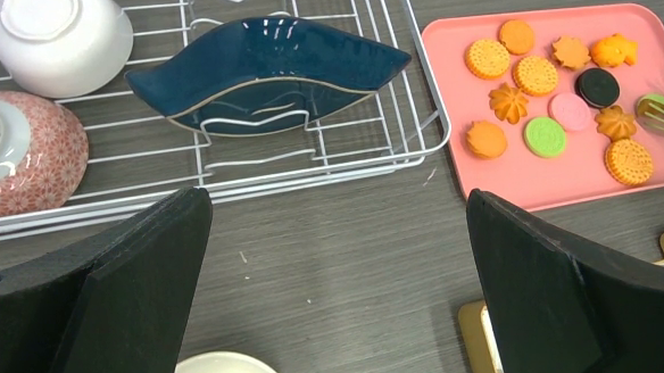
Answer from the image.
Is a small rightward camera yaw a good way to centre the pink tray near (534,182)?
yes
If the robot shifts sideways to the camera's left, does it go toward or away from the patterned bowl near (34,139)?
toward
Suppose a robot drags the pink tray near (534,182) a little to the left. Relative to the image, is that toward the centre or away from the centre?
toward the centre
